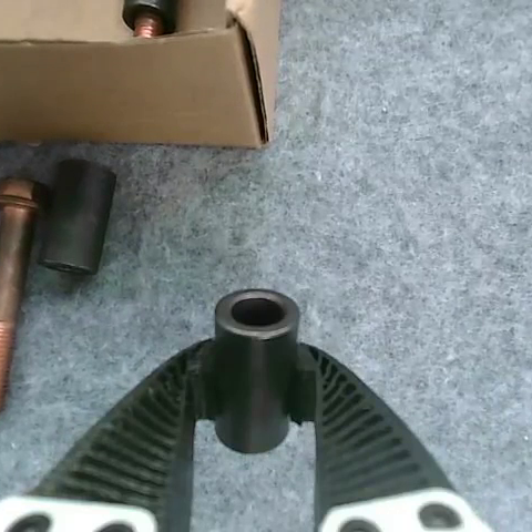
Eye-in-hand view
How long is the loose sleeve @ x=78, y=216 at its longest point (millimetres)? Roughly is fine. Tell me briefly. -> Roughly 39 mm.
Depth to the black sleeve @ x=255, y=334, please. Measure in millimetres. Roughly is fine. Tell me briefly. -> Estimated at 106 mm.
